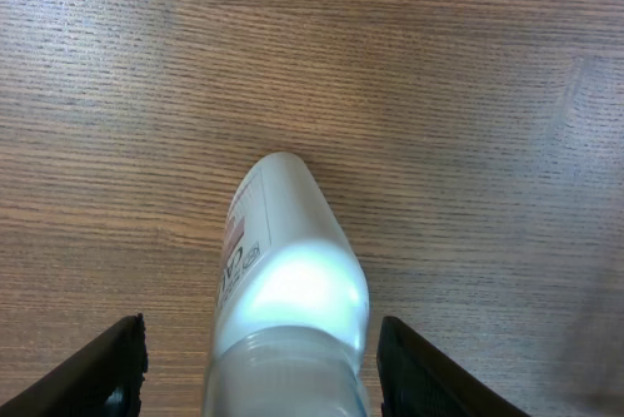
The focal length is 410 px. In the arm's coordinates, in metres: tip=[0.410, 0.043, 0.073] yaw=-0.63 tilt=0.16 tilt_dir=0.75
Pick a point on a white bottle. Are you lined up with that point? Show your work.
White bottle: at (293, 296)
Going straight down, the gripper lands at: (257, 212)
Offset right in the picture ≈ 0.007 m
Offset up in the picture ≈ 0.011 m (measured in the arm's xy plane; from this camera angle, the point appears below the landing spot)
Picture right, in the arm's axes = (cos(yaw), sin(yaw)) = (cos(-0.63), sin(-0.63)) = (0.808, -0.589)
Picture up, in the arm's axes = (-sin(yaw), cos(yaw)) = (0.589, 0.808)
Move = offset right * picture right + offset up * picture up = 0.007 * (0.808, -0.589) + 0.011 * (0.589, 0.808) = (0.012, 0.005) m
Target = tip + move = (0.410, 0.043) + (0.012, 0.005) = (0.422, 0.048) m
Length of the move = sqrt(0.012^2 + 0.005^2) = 0.013 m
Lined up (within 0.02 m)? 0.013 < 0.02, so yes
